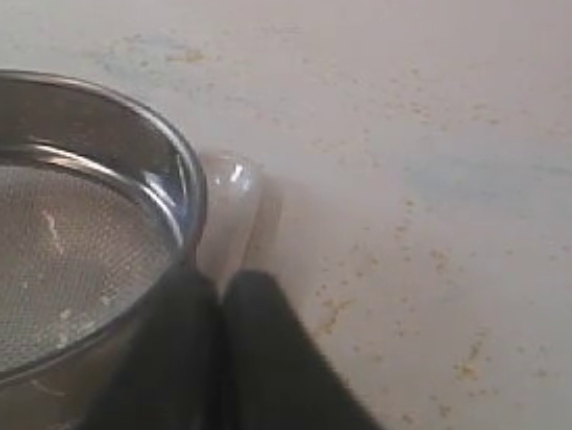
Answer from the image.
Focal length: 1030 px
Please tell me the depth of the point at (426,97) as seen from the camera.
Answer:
The point at (426,97) sits about 55.9 cm away.
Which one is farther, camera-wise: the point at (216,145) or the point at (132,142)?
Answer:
The point at (216,145) lies farther out.
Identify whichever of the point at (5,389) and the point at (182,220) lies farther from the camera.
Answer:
The point at (182,220), by depth.
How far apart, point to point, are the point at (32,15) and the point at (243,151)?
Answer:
Roughly 22.6 cm in a straight line.
